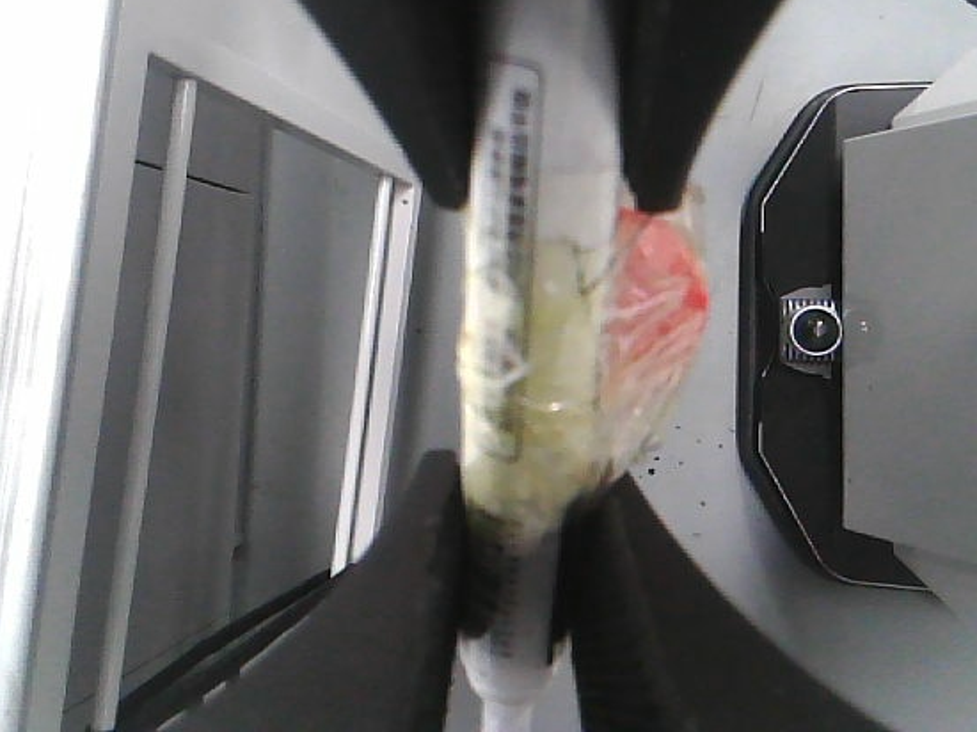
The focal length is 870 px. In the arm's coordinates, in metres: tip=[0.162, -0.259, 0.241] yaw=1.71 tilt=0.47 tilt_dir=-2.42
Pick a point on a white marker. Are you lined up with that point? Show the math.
White marker: at (528, 199)
Spot straight below the gripper: (522, 518)
Error right in the image: about 0.009 m
Error up in the image: about 0.039 m
Image right, in the arm's axes = (cos(yaw), sin(yaw)) = (cos(1.71), sin(1.71)) = (-0.139, 0.990)
Image up, in the arm's axes = (-sin(yaw), cos(yaw)) = (-0.990, -0.139)
Move = error right * image right + error up * image up = 0.009 * (-0.139, 0.990) + 0.039 * (-0.990, -0.139) = (-0.040, 0.003) m
Target = tip + move = (0.162, -0.259) + (-0.040, 0.003) = (0.122, -0.256) m
Length of the move = sqrt((-0.040)^2 + 0.003^2) = 0.040 m
Lined up (within 0.02 m)? 0.040 >= 0.02, so no
